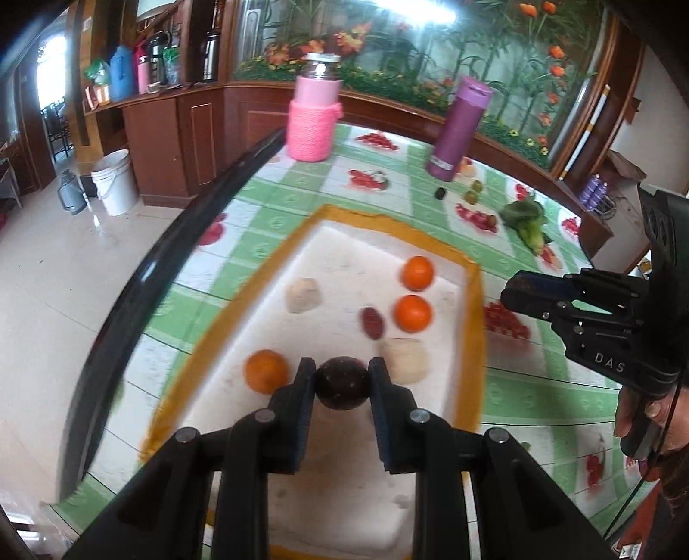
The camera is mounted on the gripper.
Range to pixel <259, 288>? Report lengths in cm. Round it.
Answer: It's about 21cm away.
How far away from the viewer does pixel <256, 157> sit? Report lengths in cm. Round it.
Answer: I'd say 37cm.
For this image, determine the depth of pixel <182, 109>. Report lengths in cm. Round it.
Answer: 86cm, roughly.
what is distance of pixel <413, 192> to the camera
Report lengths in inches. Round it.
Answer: It's 16in away.
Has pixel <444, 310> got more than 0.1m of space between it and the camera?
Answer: Yep
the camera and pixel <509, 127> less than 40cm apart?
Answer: Nope
